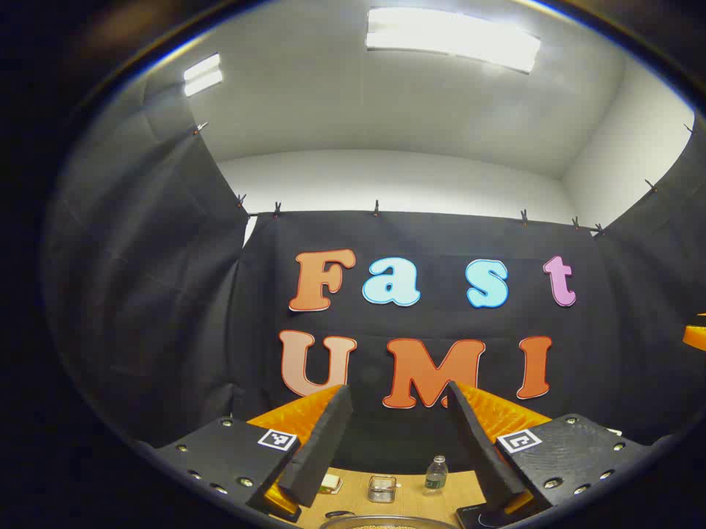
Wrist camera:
Q1. Camera distance of the spot at (340, 137) (mm)? A rough figure will do. Leave out the unit.
A1. 2444

Q2. I'm trying to tell which is farther from the camera, the spot at (399, 185) or the spot at (277, 172).
A2. spot at (277, 172)

Q3. Checking: how far is the spot at (416, 279) from my camera right now (mm)? A rough figure will do. Leave out the unit.
A3. 909

Q4. Along the viewing direction, how far away is the spot at (585, 252) (mm)? A rough figure will do. Leave out the unit.
A4. 803

Q5. What distance separates the spot at (358, 338) from the camera (mm)? A rough figure will do. Leave out the unit.
A5. 850

Q6. How far is the spot at (277, 172) located from the spot at (416, 279) (mm)? A rough figure will do. Leave out the unit.
A6. 2394

Q7. Depth reading at the spot at (296, 314) (mm)? A rough figure will do. Leave out the unit.
A7. 958

